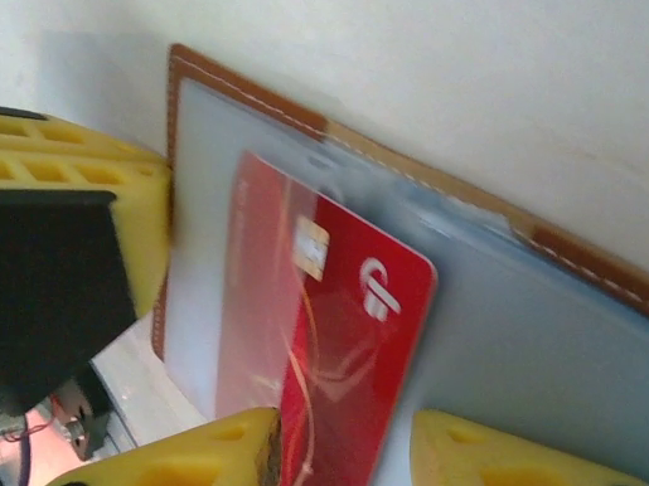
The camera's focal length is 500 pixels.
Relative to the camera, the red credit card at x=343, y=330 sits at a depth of 11 cm.
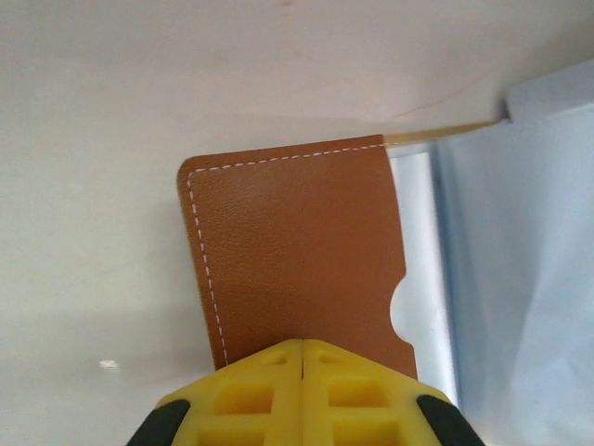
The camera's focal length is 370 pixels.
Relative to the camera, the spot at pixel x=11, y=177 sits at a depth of 10 cm.
